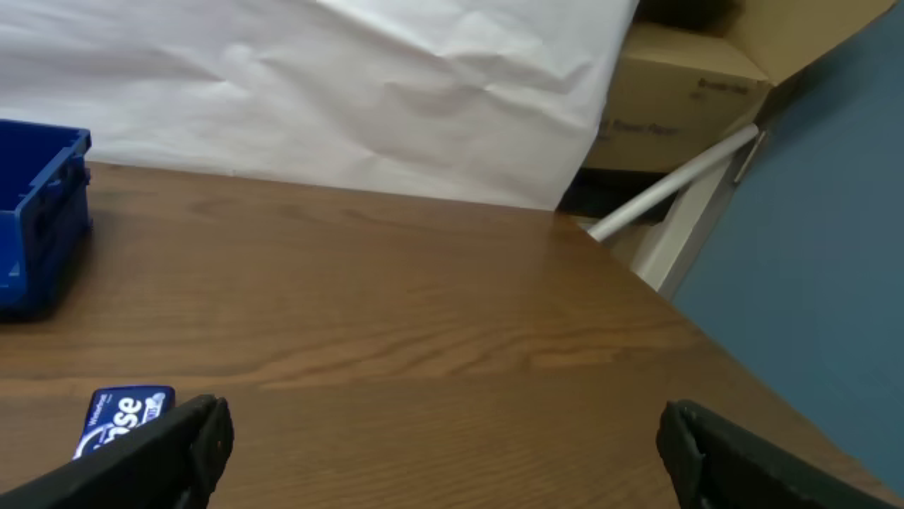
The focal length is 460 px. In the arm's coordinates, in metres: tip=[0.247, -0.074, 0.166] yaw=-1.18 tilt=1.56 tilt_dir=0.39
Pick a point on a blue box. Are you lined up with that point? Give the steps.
Blue box: pixel (119, 417)
Spot straight below the gripper: below the picture
Gap right in the picture ~ -0.140 m
Gap up in the picture ~ 0.096 m
Picture right, in the arm's axes = (cos(yaw), sin(yaw)) = (cos(-1.18), sin(-1.18)) = (0.381, -0.925)
Picture up, in the arm's axes = (-sin(yaw), cos(yaw)) = (0.925, 0.381)
Move = gap right * picture right + gap up * picture up = -0.140 * (0.381, -0.925) + 0.096 * (0.925, 0.381) = (0.035, 0.166) m
New position = tip + move = (0.247, -0.074) + (0.035, 0.166) = (0.282, 0.092) m
Distance to move = sqrt(0.035**2 + 0.166**2) = 0.170 m
Lined up (within 0.02 m)? 0.170 >= 0.02, so no
